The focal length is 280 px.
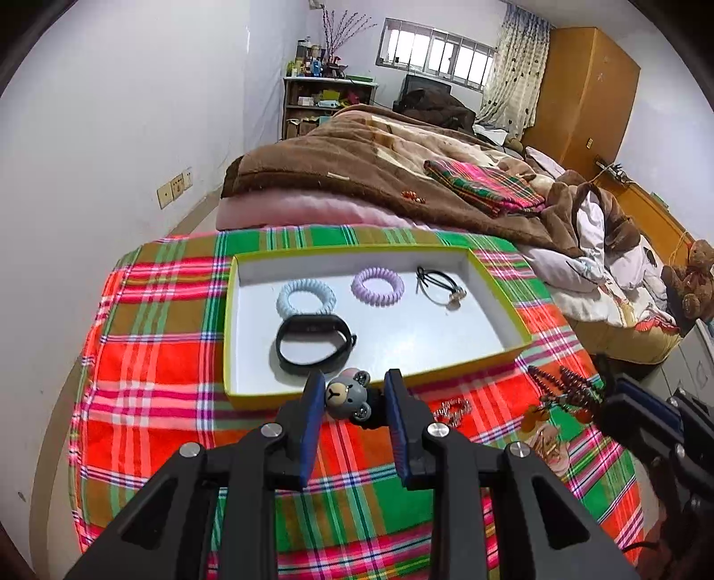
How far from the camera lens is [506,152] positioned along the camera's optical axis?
1767 millimetres

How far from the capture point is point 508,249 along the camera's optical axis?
1.350 ft

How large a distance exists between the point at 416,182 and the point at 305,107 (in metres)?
1.834

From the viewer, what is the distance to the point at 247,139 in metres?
1.417

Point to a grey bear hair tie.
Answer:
(347, 396)

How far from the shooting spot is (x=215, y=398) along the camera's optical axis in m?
0.188

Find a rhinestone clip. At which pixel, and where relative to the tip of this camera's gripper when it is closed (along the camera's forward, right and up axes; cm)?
(454, 408), offset (8.0, 8.7, -5.2)

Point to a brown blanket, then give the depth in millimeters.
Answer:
(379,164), 589 millimeters

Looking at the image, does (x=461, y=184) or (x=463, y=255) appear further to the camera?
(x=461, y=184)

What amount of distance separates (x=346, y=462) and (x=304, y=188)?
1.395 feet

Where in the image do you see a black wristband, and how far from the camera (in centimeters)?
(312,343), 23.6 centimeters

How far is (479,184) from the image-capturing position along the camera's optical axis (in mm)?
668

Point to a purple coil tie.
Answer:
(377, 287)

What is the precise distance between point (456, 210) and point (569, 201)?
21.83 inches

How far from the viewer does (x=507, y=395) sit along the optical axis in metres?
0.224

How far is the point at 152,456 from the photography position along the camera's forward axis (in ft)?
0.465

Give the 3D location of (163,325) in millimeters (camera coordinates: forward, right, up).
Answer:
(221, -183, -19)

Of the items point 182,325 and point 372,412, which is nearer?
point 372,412

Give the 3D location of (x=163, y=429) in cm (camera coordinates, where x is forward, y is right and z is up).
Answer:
(15.8, -14.4, -9.5)

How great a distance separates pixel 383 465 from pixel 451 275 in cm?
24.3

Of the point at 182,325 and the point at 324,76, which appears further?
the point at 324,76

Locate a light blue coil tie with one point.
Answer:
[306,296]

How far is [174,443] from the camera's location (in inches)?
6.08
